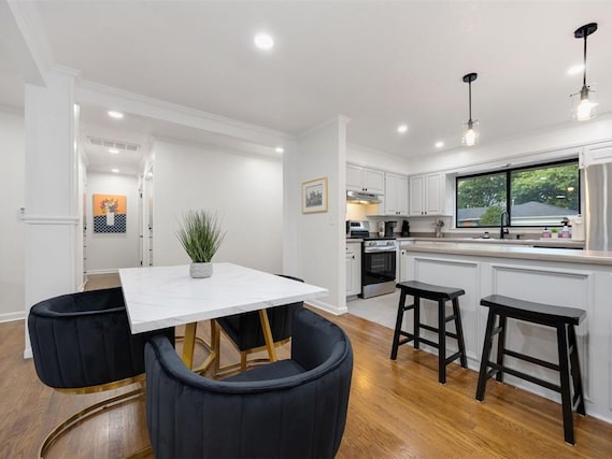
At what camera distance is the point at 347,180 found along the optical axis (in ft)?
14.9

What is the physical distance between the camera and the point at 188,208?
174 inches

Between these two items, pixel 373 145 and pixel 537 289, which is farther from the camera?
pixel 373 145

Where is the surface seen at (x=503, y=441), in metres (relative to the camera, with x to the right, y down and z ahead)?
(1.02, 1.09, 1.38)

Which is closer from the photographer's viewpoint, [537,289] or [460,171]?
[537,289]

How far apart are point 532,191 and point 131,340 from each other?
5.42m

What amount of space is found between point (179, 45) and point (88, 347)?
2.17 meters

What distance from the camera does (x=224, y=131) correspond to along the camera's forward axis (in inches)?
142

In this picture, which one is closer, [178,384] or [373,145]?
[178,384]

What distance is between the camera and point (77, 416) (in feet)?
5.24

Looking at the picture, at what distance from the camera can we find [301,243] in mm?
4122

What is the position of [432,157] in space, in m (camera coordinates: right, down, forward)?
(2.45, -1.39, 5.25)

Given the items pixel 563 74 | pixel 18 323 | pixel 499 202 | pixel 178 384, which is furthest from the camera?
pixel 499 202

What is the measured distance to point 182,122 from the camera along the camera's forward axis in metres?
3.30

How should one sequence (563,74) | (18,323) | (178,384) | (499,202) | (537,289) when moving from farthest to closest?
(499,202)
(18,323)
(563,74)
(537,289)
(178,384)

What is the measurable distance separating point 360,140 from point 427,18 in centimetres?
261

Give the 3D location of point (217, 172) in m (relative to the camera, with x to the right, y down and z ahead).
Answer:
(-1.46, -0.95, 4.66)

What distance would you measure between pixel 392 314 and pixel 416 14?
2.97 metres

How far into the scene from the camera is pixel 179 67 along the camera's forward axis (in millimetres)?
2478

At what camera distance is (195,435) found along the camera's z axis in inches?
25.6

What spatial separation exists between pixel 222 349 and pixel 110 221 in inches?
228

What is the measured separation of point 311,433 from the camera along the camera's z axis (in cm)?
68

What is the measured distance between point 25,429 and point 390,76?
3.55 metres
